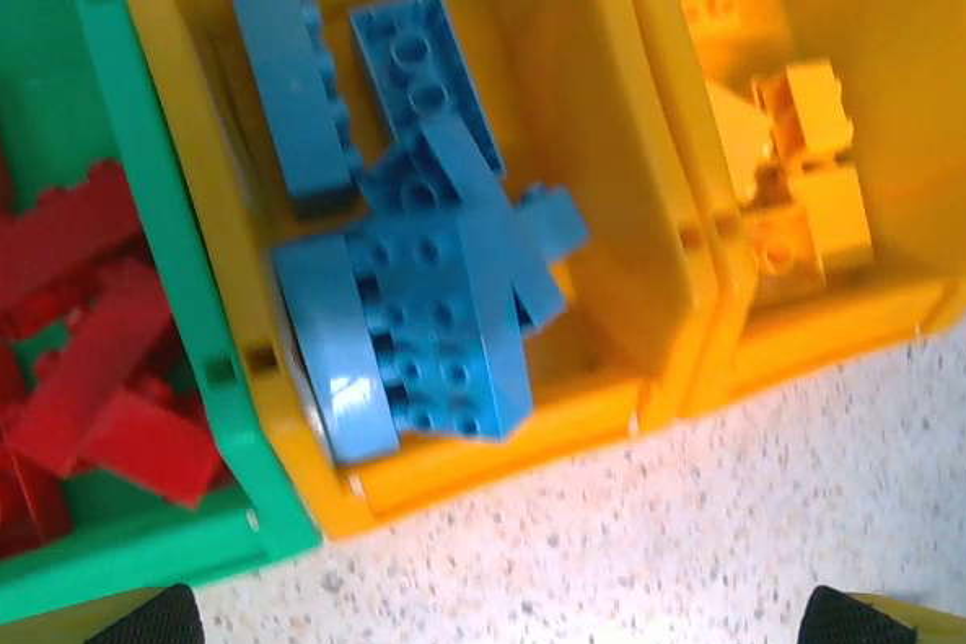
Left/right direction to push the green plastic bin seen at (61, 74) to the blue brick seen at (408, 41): right.
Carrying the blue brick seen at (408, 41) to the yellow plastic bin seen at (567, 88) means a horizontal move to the right in the frame.
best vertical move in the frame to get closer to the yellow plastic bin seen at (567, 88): up
